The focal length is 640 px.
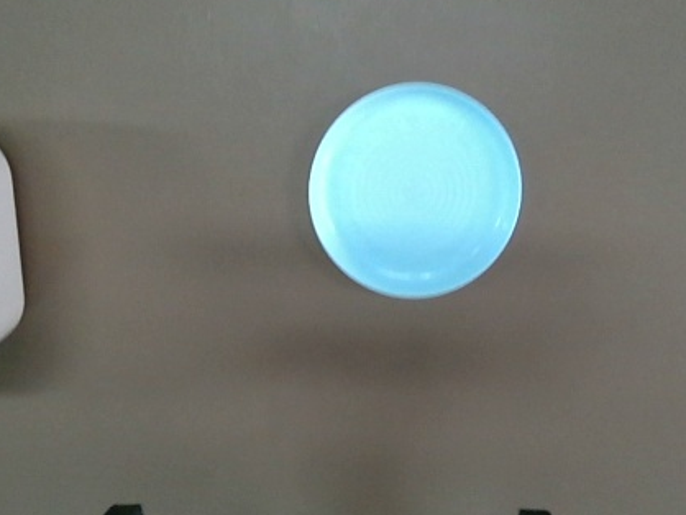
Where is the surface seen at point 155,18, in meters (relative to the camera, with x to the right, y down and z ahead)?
(-0.156, -0.198, 0.547)

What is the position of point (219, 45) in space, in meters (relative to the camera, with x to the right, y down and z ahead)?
(-0.103, -0.178, 0.550)

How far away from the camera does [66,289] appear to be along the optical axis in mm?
602

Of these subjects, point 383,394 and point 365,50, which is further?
point 383,394

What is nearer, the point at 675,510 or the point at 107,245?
the point at 107,245

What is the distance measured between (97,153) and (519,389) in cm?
44.7

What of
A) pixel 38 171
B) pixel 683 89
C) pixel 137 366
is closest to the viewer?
pixel 683 89

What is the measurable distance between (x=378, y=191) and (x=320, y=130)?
7.2 cm

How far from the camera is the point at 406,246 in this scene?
1.894 feet

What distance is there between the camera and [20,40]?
55.4 cm

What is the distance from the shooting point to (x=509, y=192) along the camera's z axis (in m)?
0.557

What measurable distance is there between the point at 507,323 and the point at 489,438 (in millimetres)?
122

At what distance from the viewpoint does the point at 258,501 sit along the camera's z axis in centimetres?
64.5

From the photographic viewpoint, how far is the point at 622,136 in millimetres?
554

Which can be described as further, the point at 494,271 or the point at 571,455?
the point at 571,455

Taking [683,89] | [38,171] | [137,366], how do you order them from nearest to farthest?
[683,89]
[38,171]
[137,366]

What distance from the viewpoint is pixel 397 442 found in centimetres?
62.6

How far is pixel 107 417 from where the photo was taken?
0.629 m

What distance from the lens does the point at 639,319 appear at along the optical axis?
0.590 m

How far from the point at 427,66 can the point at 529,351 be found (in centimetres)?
28.1

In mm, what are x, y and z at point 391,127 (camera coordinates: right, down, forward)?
(43, -112, 554)

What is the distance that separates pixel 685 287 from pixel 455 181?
245 millimetres

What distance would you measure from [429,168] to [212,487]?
38.6cm
